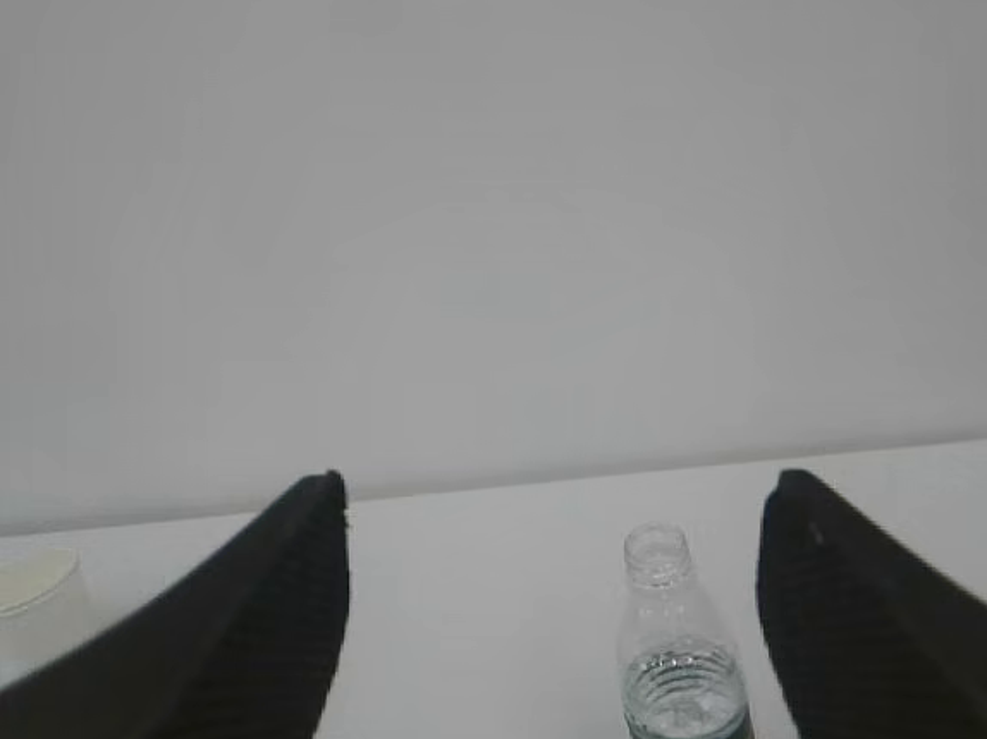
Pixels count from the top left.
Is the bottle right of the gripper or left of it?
right
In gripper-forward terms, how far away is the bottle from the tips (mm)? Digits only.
179
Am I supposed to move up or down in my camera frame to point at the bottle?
down
